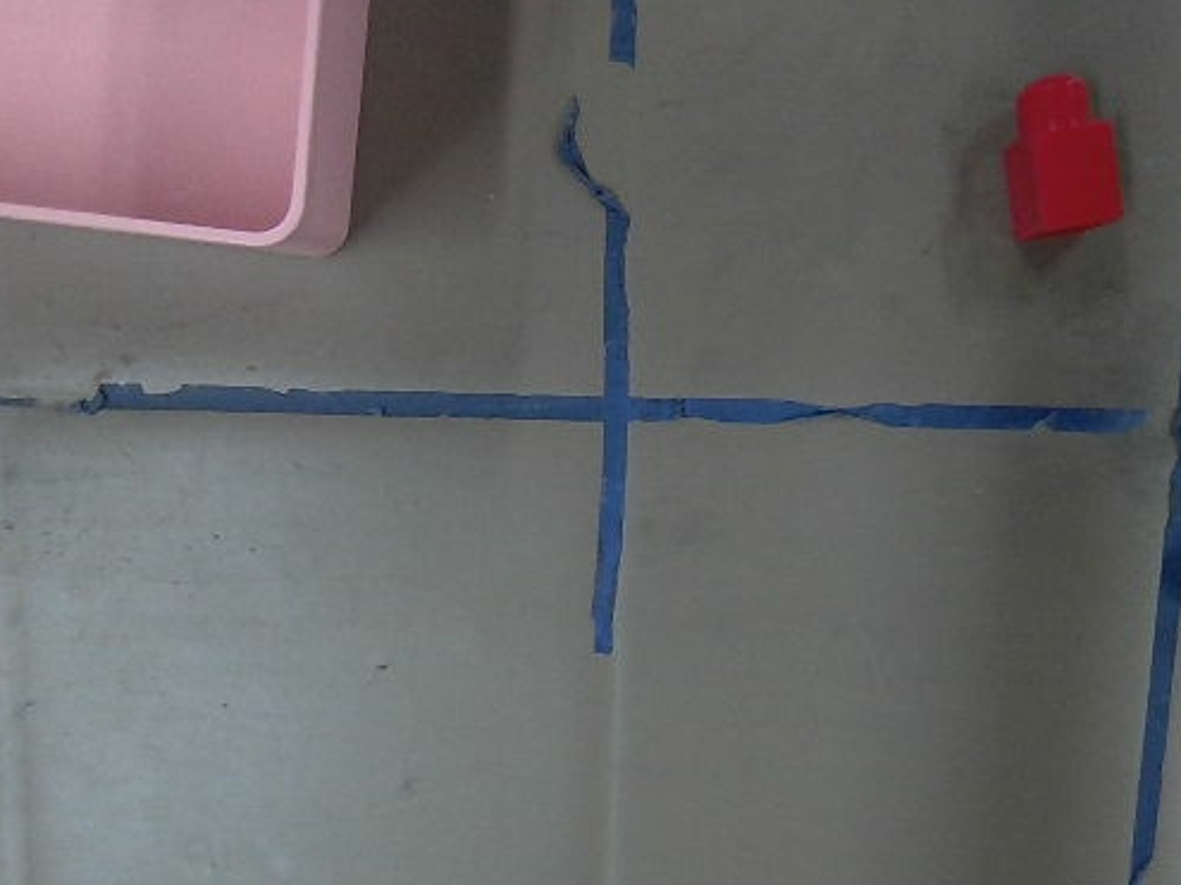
Set the gripper width for the red block: how wide is it?
[A] 8 cm [B] 4 cm
[B] 4 cm

How much length does the red block have?
[A] 4 cm [B] 6 cm
[B] 6 cm

